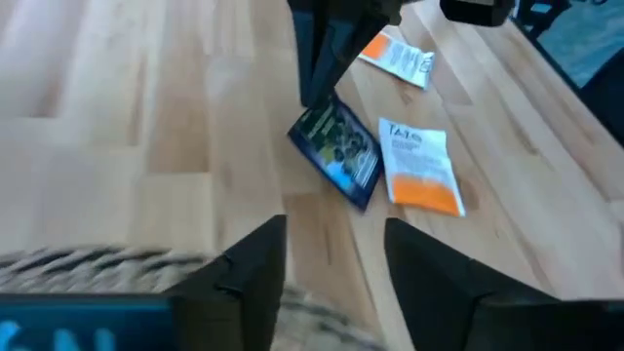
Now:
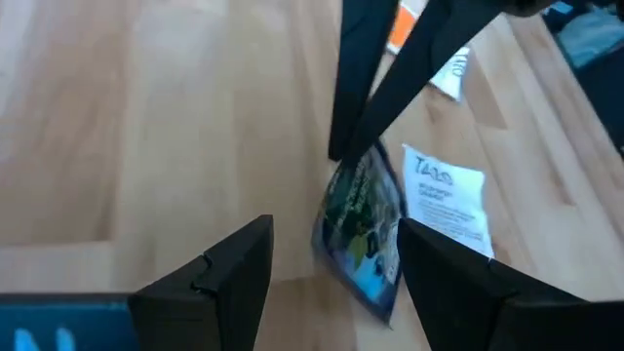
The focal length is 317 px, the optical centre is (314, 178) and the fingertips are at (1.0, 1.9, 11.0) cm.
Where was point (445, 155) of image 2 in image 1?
[414, 123]
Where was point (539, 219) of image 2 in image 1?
[502, 163]
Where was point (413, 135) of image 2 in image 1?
[388, 111]
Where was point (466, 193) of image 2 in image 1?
[433, 146]
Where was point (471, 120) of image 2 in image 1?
[439, 101]
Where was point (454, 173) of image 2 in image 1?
[423, 133]
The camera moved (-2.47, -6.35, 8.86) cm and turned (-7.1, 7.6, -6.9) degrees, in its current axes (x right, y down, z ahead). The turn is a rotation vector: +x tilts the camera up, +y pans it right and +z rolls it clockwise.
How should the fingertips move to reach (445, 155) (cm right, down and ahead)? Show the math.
Same point in image 1: (414, 123)
Lens distortion: small
Without the rotation = (414, 123) rotated by (7.1, -7.6, 6.9) degrees = (380, 94)
Disparity in x = 380 − 445 = -65 px
Pixels from centre = 380 − 314 = 66 px
Depth = (focal length × move right − pixels from centre × move ahead) / disparity = (317 × (-2.47) − 66 × 8.86) / (-65) = (-782.99 − 584.76) / (-65) = -1367.75 / (-65) = 21.0 cm
Right of the camera = (x − centre x) × depth / focal length = (445 − 314) × 21.0 / 317 = 8.7 cm
Down from the camera = (y − centre y) × depth / focal length = (155 − 178) × 21.0 / 317 = -1.5 cm
Offset = (right, down, depth) − fingertips = (8.7, -1.5, 21.0) − (1.0, 1.9, 11.0) = (7.7, -3.4, 10.0) cm
Would the fingertips close on that exact spot? no
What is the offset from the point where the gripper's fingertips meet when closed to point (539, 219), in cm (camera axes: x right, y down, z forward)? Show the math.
Same point in image 1: (502, 163)
Lens distortion: small
Without the rotation = (502, 163) rotated by (7.1, -7.6, 6.9) degrees = (453, 145)
Disparity in x = 453 − 539 = -86 px
Pixels from centre = 453 − 314 = 139 px
Depth = (focal length × move right − pixels from centre × move ahead) / disparity = (317 × (-2.47) − 139 × 8.86) / (-86) = (-782.99 − 1231.54) / (-86) = -2014.53 / (-86) = 23.4 cm
Right of the camera ≈ 16.9 cm
Down from the camera ≈ 3.1 cm
Offset = (right, down, depth) − fingertips = (16.9, 3.1, 23.4) − (1.0, 1.9, 11.0) = (15.9, 1.2, 12.4) cm
Would the fingertips close on that exact spot? no
